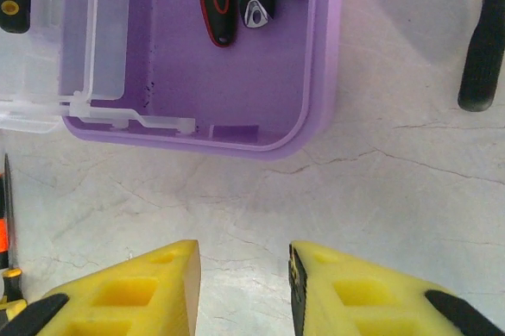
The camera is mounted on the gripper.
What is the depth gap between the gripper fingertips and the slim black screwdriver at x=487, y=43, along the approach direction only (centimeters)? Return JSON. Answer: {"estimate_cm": 8.7}
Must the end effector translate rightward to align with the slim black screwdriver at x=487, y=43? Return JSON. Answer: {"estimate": true}
